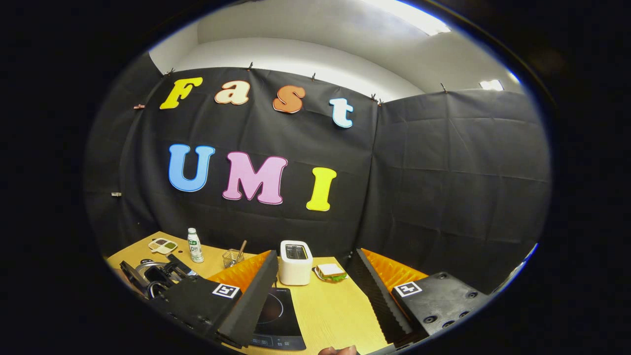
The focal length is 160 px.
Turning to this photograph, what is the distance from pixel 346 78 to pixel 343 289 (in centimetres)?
180.9

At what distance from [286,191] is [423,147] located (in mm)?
908

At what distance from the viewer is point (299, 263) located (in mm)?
508

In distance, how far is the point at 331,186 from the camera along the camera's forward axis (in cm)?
103.5

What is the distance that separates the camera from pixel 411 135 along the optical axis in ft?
2.882

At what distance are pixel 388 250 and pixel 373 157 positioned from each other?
2.524ft

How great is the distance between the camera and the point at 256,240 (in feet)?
2.925

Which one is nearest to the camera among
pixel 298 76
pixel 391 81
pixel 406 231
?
pixel 406 231

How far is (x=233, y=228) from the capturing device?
2.792 ft

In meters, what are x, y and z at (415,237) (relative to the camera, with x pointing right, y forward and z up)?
(0.563, 0.719, -0.364)

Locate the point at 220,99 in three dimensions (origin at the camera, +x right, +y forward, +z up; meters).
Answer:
(-0.638, 0.778, 0.613)

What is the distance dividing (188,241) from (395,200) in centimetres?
116.7

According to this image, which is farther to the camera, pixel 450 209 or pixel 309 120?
pixel 309 120

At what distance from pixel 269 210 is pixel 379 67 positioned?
2214 mm

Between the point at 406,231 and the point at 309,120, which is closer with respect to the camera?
the point at 406,231

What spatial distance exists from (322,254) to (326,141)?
89.2cm

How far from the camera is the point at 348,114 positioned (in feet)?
3.592

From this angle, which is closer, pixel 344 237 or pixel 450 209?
pixel 450 209

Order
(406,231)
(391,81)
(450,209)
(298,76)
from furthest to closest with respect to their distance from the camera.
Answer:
(391,81) → (298,76) → (406,231) → (450,209)

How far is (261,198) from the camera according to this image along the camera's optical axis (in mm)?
905

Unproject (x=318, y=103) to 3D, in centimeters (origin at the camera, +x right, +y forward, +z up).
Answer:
(1.7, 102.8, 64.3)

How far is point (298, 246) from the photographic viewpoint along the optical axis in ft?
2.119

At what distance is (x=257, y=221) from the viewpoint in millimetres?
896
